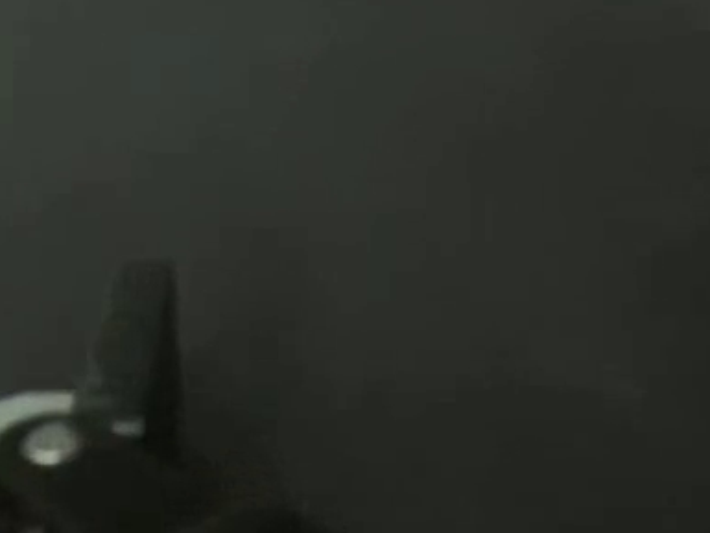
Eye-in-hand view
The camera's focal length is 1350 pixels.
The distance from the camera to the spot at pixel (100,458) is 114mm.
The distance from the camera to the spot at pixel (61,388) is 160mm.
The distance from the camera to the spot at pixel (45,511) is 107mm.
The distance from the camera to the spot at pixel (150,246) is 181mm.
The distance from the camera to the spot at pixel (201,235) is 183mm.
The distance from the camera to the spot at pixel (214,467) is 149mm.
